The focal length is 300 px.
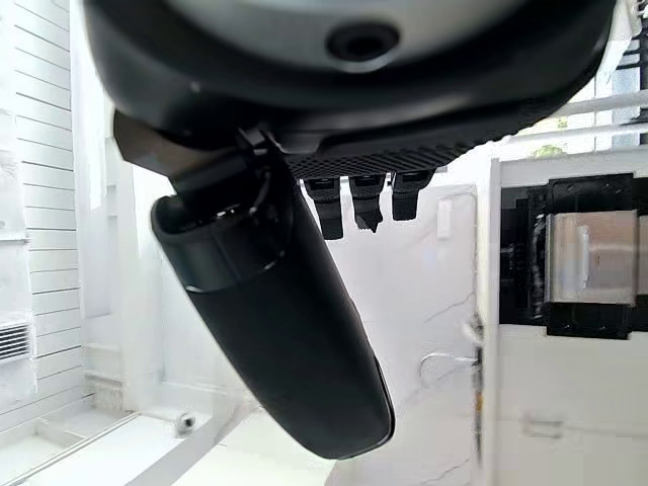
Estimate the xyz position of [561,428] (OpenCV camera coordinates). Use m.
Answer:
(0.933, 0.699, 1.189)

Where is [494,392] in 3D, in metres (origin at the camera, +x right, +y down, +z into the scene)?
(0.698, 0.577, 1.249)

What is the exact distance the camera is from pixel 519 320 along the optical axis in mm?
1229

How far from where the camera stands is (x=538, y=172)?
3.918 ft

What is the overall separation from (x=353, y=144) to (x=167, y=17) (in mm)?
37

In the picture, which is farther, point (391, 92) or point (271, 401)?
point (271, 401)

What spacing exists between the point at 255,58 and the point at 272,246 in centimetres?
3.5

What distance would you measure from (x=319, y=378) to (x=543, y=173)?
144.1cm

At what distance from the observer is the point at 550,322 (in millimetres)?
1000

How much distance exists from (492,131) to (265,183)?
0.158 ft

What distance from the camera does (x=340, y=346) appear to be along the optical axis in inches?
3.09

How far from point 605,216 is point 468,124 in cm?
121.7

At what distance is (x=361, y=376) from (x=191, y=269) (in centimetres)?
5.3

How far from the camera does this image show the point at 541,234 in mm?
1196

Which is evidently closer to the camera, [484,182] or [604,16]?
[604,16]

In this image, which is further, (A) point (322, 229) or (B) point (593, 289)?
(B) point (593, 289)

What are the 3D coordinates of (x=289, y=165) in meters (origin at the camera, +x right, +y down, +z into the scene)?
(-0.009, -0.023, 0.080)

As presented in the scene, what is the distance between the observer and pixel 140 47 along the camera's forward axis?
44 millimetres

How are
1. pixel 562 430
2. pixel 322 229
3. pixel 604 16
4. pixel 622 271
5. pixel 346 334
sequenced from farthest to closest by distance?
pixel 562 430 → pixel 622 271 → pixel 322 229 → pixel 346 334 → pixel 604 16

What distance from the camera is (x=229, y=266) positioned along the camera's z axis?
64mm

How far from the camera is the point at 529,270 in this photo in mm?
1212

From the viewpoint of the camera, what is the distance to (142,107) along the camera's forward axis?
0.052 meters

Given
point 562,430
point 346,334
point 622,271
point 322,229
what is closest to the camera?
point 346,334
